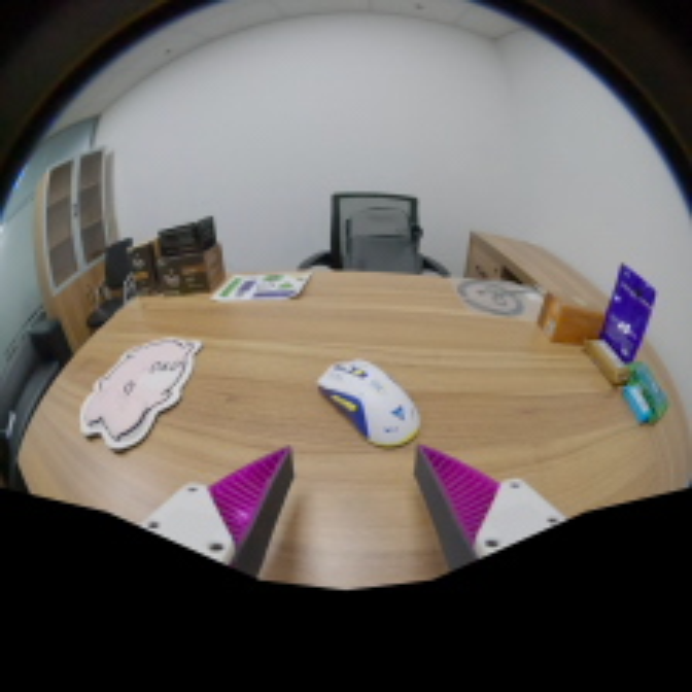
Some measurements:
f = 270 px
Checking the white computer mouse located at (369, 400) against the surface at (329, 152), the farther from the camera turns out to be the surface at (329, 152).
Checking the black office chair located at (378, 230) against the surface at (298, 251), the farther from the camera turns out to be the surface at (298, 251).
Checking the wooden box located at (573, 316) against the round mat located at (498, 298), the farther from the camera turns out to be the round mat.
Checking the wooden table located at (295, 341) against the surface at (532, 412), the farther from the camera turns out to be the wooden table located at (295, 341).
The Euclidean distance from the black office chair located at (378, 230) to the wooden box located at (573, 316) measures 91.8cm.
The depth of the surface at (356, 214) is 110.9cm.
